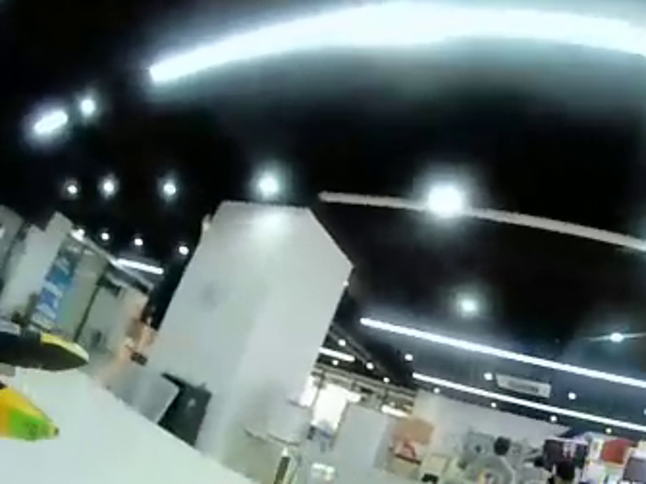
**Question:** What's the as-the-crow-flies distance from point x=419, y=230 to point x=461, y=317?
[A] 0.90 m
[B] 0.27 m
[C] 0.50 m
[D] 1.65 m
**Answer:** D

**Question:** Can you tell me whether point x=324, y=114 or point x=373, y=62 is closer to the camera?
[A] point x=324, y=114
[B] point x=373, y=62
**Answer:** B

**Question:** Estimate the distance between the camera and point x=461, y=317.
[A] 4.65 m
[B] 2.28 m
[C] 9.47 m
[D] 1.12 m
**Answer:** A

**Question:** Find the distance between point x=324, y=114 and point x=446, y=135.
[A] 0.89 m
[B] 0.43 m
**Answer:** A

